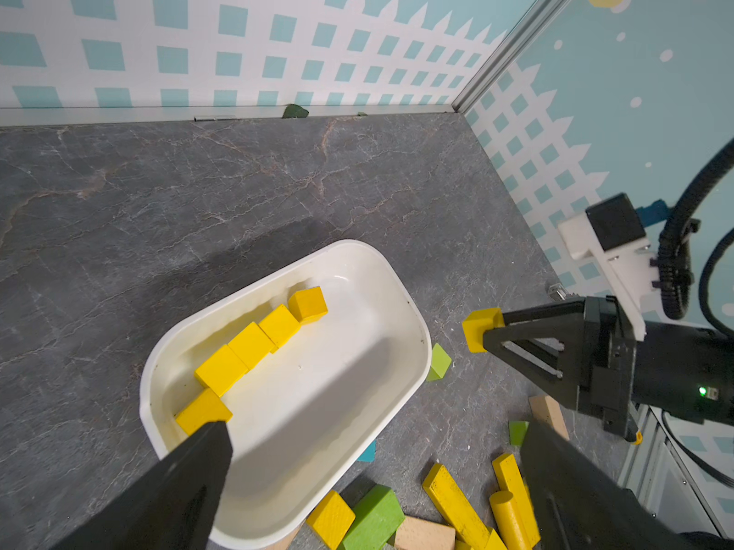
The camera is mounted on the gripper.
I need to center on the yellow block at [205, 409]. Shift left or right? Left
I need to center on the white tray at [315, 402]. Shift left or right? Left
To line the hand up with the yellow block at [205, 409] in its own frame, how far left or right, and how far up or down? Left: 13.3 cm and down: 11.6 cm
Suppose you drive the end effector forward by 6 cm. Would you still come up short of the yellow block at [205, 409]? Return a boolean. True
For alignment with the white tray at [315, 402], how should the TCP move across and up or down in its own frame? Left: 5.8 cm and down: 16.9 cm
